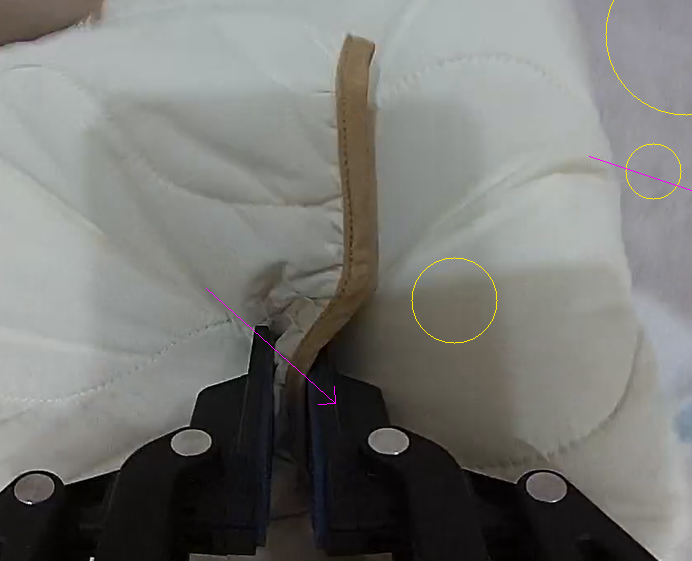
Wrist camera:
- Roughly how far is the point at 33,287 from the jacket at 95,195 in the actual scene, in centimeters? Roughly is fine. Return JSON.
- {"estimate_cm": 4}
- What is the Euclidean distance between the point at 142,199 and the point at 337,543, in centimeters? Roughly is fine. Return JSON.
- {"estimate_cm": 11}
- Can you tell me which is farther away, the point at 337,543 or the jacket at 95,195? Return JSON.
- {"estimate": "jacket at 95,195"}
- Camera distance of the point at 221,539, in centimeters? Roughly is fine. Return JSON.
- {"estimate_cm": 6}
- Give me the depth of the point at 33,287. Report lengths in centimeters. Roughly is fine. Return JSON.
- {"estimate_cm": 14}
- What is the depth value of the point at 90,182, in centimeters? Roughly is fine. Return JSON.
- {"estimate_cm": 14}
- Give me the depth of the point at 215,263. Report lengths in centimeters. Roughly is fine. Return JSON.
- {"estimate_cm": 13}
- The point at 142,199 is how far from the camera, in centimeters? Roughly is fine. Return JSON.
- {"estimate_cm": 14}
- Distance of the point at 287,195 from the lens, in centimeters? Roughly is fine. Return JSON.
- {"estimate_cm": 13}
